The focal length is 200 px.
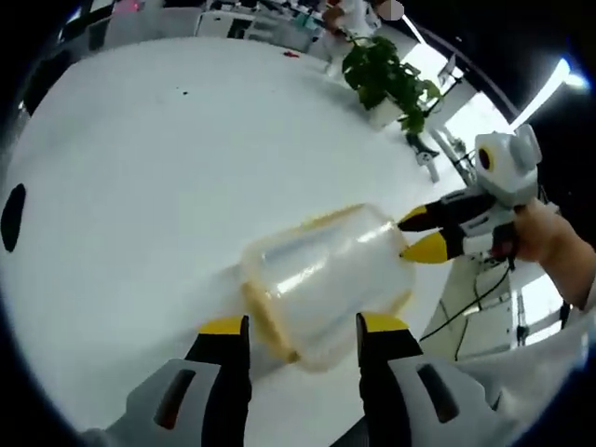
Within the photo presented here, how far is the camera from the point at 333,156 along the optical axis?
0.361 meters

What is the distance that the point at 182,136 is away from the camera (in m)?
0.224

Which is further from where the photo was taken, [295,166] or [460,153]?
[460,153]

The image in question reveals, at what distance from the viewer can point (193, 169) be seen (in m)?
0.213

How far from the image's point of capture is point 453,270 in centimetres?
211.8

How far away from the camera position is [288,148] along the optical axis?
0.310m

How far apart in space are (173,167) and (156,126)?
0.098 m

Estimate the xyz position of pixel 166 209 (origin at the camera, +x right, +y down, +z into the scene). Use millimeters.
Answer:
(-148, -16, 176)

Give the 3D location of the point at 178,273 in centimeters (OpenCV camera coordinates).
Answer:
(-11.9, 4.7, 15.7)

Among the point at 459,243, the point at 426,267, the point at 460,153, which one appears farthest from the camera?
the point at 460,153

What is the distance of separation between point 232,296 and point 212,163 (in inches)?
6.56

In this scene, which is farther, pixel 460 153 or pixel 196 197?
pixel 460 153

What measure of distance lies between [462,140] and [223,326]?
501.1 centimetres

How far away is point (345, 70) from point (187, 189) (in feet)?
1.802

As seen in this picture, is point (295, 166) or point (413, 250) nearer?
point (413, 250)

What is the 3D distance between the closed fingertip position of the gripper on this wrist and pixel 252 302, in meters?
0.078

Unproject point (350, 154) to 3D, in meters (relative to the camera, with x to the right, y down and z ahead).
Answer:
(0.103, -0.151, 0.399)

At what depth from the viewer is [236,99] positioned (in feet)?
1.038

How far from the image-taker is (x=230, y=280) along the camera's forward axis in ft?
0.590

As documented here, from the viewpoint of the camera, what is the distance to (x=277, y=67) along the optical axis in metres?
0.499

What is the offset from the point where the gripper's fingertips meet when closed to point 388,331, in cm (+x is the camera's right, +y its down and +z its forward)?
(4.5, 0.3, -4.4)

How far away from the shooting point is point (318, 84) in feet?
1.858

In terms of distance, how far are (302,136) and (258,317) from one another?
311 millimetres

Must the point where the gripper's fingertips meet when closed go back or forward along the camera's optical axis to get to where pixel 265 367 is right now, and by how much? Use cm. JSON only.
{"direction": "forward", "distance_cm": 2.9}

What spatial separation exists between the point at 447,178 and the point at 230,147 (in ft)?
3.636

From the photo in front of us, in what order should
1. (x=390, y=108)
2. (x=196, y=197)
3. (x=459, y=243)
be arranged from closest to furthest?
(x=459, y=243) → (x=196, y=197) → (x=390, y=108)

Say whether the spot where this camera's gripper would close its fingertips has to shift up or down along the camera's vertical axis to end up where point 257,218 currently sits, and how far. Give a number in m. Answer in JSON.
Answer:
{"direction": "up", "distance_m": 0.057}
